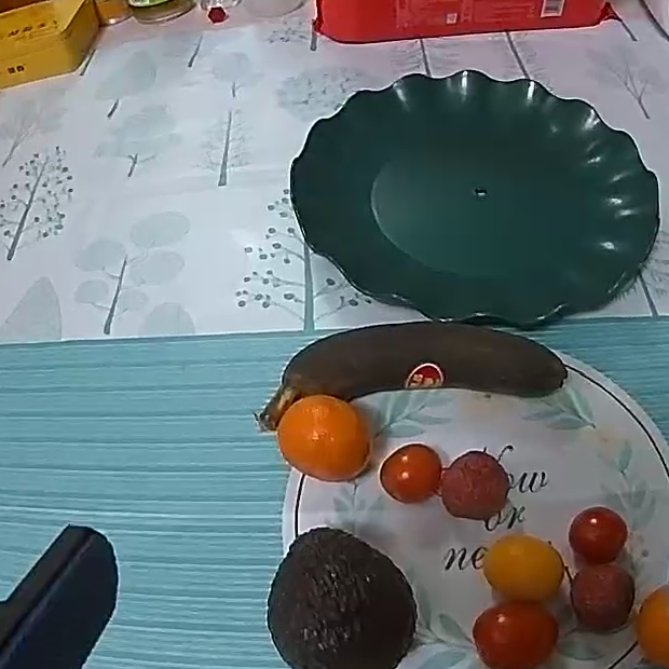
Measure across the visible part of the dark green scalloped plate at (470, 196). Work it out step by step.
Physical size ≈ 24.1 cm
Edge pixels: (290, 179), (659, 215)
Size in the image = √((659 − 290)² + (215 − 179)²) = 371 px
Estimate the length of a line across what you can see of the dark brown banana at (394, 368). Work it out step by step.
Physical size ≈ 13.7 cm
Edge pixels: (282, 382), (548, 349)
Size in the image = √((548 − 282)² + (382 − 349)²) = 268 px
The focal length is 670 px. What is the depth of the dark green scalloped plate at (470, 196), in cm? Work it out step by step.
Distance = focal length × physical size ÷ size in the image = 670 × 24.1 ÷ 371 = 43.5 cm
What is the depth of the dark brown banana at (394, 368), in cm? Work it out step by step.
Distance = focal length × physical size ÷ size in the image = 670 × 13.7 ÷ 268 = 34.2 cm
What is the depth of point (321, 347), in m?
0.338
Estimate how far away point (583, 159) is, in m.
0.448
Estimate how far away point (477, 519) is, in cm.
31.4
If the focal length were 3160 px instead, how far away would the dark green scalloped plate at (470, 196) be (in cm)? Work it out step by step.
Distance = focal length × physical size ÷ size in the image = 3160 × 24.1 ÷ 371 = 205.3 cm
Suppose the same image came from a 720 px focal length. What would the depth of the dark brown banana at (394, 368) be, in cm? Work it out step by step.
Distance = focal length × physical size ÷ size in the image = 720 × 13.7 ÷ 268 = 36.8 cm
